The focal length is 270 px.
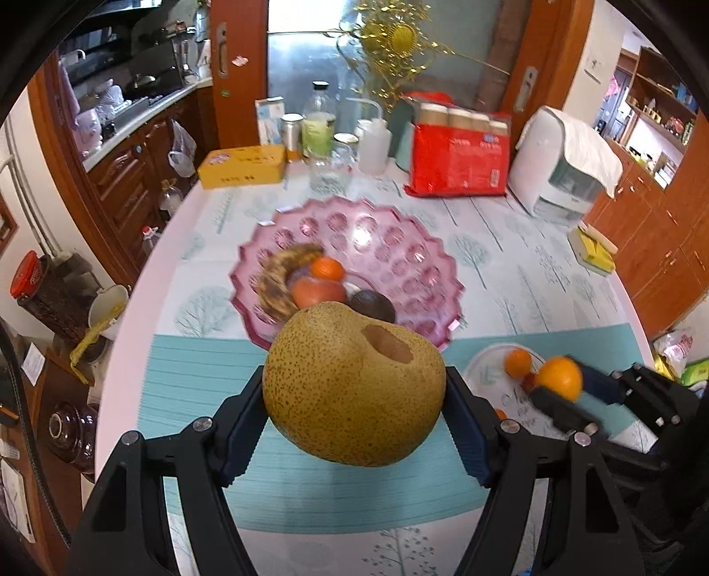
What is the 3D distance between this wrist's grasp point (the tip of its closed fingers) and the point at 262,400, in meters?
0.049

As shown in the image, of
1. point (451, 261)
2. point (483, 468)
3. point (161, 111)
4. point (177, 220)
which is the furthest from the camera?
point (161, 111)

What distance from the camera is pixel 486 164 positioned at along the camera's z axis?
0.510 meters

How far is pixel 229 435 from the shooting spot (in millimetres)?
69

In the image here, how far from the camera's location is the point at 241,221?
1.455 ft

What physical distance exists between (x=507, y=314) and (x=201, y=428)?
0.440 m

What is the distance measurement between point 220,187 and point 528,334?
0.655m

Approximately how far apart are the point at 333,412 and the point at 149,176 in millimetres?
1683

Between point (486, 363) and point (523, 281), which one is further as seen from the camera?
point (523, 281)

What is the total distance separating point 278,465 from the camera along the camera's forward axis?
24.5 cm

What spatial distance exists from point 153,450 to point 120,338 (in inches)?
14.36

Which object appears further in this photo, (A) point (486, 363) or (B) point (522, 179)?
(B) point (522, 179)

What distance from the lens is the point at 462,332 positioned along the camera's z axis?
1.194 ft

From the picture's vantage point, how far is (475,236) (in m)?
0.493

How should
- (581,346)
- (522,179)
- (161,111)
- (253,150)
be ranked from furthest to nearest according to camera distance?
1. (161,111)
2. (522,179)
3. (253,150)
4. (581,346)

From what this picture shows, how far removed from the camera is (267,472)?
0.780 feet

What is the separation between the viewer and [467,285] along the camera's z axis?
415 mm

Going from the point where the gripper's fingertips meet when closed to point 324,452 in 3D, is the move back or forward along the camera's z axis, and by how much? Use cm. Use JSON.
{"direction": "back", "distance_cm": 5.1}

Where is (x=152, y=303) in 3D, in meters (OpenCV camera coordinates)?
(-0.302, 0.005, 0.332)

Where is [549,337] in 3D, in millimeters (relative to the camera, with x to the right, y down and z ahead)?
(336, 63, 376)

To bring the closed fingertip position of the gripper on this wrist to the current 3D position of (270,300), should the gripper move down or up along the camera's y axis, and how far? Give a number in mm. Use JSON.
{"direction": "up", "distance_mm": 35}

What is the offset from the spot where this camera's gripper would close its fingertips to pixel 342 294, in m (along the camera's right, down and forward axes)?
(-0.012, -0.041, 0.183)

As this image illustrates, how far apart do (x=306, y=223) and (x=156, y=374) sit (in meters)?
0.300

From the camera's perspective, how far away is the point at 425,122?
43.5cm

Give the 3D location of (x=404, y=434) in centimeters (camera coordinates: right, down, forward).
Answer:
(1.6, 4.3, 7.9)

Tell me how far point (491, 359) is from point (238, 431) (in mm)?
359

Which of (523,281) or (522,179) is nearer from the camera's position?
(523,281)
